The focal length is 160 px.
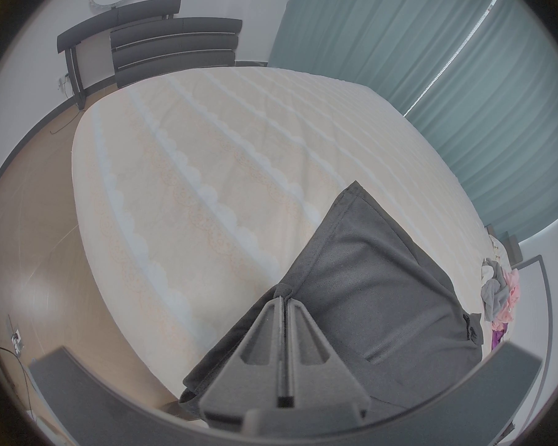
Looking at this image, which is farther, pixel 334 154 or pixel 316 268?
pixel 334 154

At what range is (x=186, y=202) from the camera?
0.136 metres

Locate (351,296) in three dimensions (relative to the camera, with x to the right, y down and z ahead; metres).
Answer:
(0.070, 0.072, 0.140)

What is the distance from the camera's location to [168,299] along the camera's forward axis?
0.335ft

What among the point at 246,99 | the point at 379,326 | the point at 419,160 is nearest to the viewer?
the point at 379,326

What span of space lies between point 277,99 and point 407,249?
1.146 ft

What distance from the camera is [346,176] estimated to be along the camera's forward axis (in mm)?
219

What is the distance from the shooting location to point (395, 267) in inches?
6.55

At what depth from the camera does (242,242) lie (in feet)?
0.450

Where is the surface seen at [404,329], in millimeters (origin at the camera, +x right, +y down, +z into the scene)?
(145, 125, 133)

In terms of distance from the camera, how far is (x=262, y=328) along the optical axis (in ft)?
0.207

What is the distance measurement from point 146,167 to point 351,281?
243mm

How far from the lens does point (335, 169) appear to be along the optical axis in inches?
8.58

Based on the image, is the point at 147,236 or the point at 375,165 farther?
the point at 375,165

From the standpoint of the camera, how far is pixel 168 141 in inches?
6.12

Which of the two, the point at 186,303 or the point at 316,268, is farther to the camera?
the point at 316,268

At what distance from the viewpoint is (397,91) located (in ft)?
2.831

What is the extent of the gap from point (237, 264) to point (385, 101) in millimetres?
1294

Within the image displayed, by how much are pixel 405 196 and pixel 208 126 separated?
0.358m

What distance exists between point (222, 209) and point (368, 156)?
0.943 feet

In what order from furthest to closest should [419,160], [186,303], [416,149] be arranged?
[416,149], [419,160], [186,303]

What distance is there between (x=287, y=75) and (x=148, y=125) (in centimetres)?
42.8

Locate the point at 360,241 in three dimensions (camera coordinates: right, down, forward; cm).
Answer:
(9.1, 2.2, 16.7)
